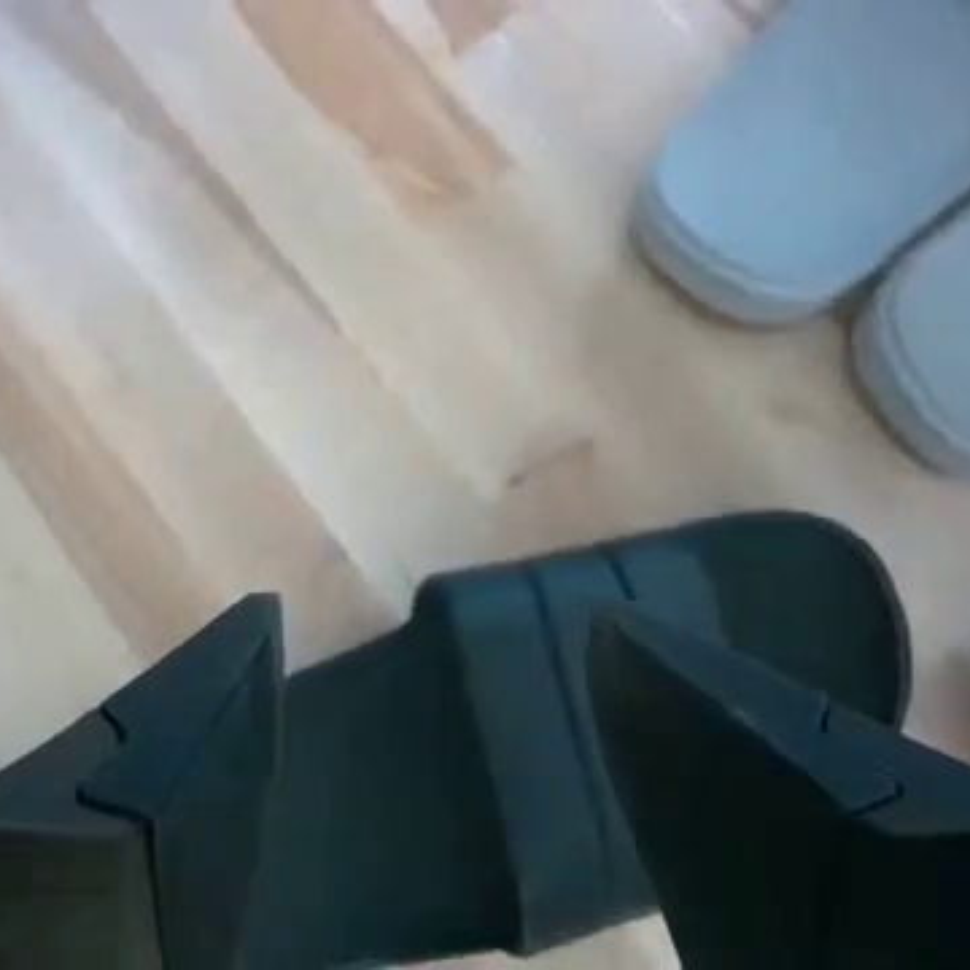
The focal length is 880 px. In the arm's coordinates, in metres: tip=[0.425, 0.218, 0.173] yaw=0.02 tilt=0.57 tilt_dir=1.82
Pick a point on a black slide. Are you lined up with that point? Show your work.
Black slide: pixel (648, 685)
Going straight down, the gripper lands at: (484, 649)
Gap right in the image ≈ 0.020 m
Gap up in the image ≈ -0.005 m
Image right, in the arm's axes = (cos(yaw), sin(yaw)) = (cos(0.02), sin(0.02)) = (1.000, 0.020)
Image up, in the arm's axes = (-sin(yaw), cos(yaw)) = (-0.020, 1.000)
Move = gap right · image right + gap up · image up = 0.020 · (1.000, 0.020) + (-0.005) · (-0.020, 1.000) = (0.020, -0.005) m
Goal = tip + move = (0.425, 0.218) + (0.020, -0.005) = (0.445, 0.213) m
Distance to move = √(0.020² + (-0.005)²) = 0.021 m
Lined up (within 0.02 m)? 0.021 ≥ 0.02, so no
